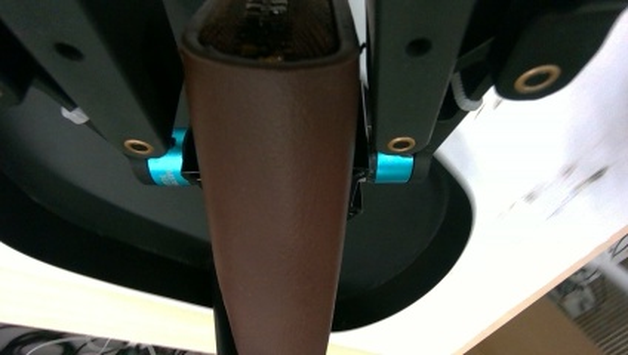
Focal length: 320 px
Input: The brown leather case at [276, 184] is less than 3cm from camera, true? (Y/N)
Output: N
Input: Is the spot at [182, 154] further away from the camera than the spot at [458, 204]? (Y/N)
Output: N
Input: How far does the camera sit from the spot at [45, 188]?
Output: 14.8cm
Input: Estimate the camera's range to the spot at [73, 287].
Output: 20.6cm
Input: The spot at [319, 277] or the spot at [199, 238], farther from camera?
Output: the spot at [199, 238]
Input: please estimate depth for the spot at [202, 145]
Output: 7.2cm
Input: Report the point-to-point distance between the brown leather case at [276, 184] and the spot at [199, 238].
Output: 14.2cm
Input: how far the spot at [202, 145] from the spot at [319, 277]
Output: 4.8cm
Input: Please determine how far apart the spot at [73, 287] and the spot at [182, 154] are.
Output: 18.6cm
